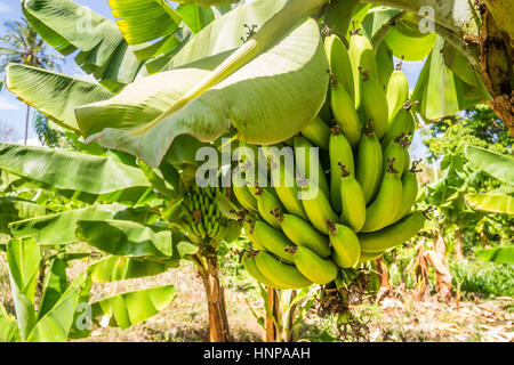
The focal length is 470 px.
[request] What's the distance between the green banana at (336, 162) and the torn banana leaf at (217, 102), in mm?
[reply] My estimate is 282 millimetres.
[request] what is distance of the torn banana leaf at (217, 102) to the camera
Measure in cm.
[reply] The depth is 73.9 centimetres.
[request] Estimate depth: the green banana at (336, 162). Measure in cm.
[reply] About 89.8 centimetres.
